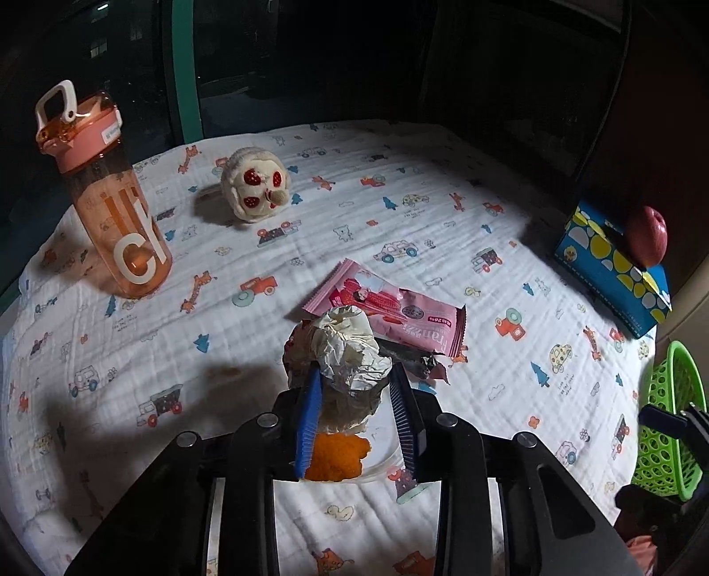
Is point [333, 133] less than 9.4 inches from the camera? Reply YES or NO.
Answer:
NO
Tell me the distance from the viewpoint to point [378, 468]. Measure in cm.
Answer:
About 16.8 centimeters
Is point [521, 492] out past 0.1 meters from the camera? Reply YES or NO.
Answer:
NO
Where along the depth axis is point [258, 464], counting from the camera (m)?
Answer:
About 0.060 meters
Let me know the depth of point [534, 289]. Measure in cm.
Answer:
About 28.8 centimeters
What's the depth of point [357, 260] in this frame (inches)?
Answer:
About 11.2 inches
